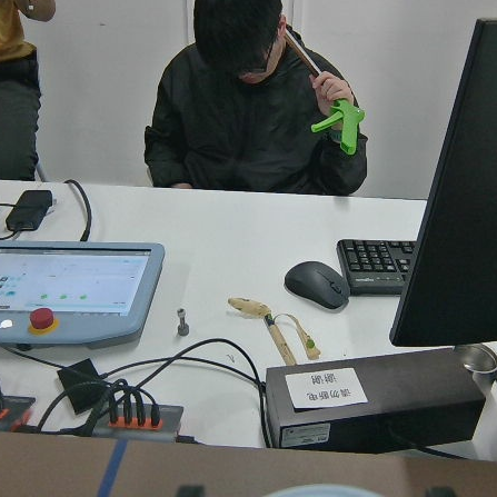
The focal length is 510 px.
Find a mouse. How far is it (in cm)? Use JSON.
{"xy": [311, 280], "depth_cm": 78.6}
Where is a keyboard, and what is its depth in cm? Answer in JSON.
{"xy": [374, 266], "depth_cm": 84.1}
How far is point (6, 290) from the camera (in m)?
0.743
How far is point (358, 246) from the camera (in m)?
0.891
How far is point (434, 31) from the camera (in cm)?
207.1
